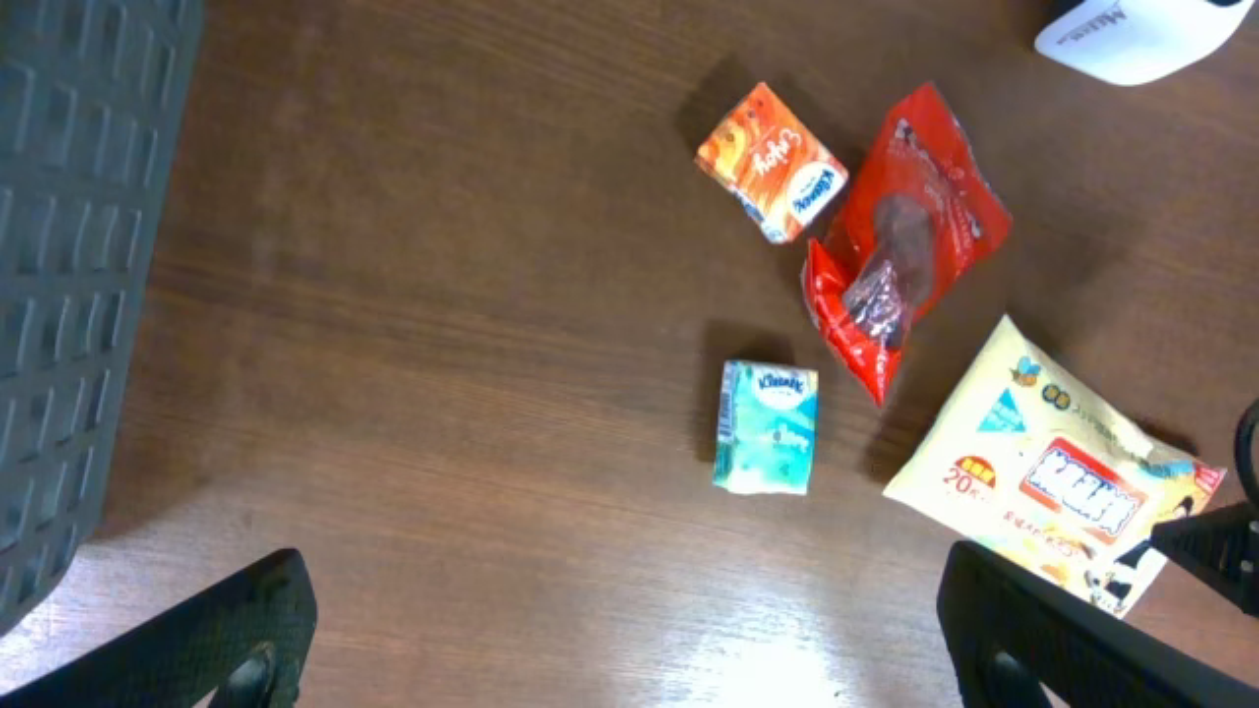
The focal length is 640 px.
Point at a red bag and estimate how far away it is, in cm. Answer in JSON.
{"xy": [925, 219], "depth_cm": 36.5}
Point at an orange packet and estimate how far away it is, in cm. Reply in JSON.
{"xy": [762, 156], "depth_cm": 35.1}
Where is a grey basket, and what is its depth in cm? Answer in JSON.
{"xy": [99, 56], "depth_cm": 23.6}
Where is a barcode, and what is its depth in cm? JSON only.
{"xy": [732, 370], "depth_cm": 37.0}
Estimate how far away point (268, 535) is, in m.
0.350
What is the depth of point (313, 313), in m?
0.343
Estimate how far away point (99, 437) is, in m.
0.311
